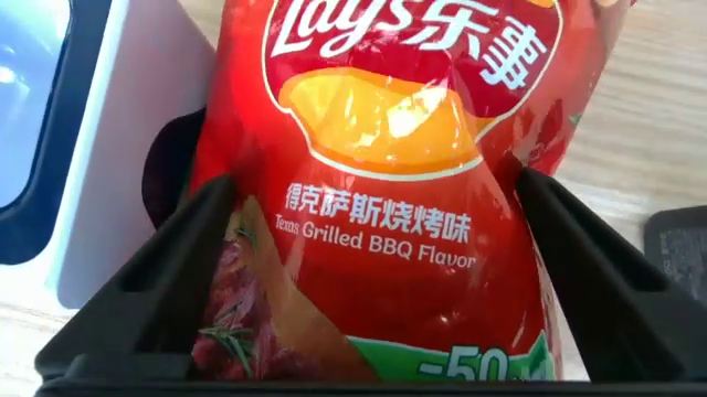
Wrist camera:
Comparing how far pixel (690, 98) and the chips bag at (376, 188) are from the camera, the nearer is the chips bag at (376, 188).
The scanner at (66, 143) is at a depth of 9.8cm.
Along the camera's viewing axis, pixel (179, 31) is 12.9cm out.
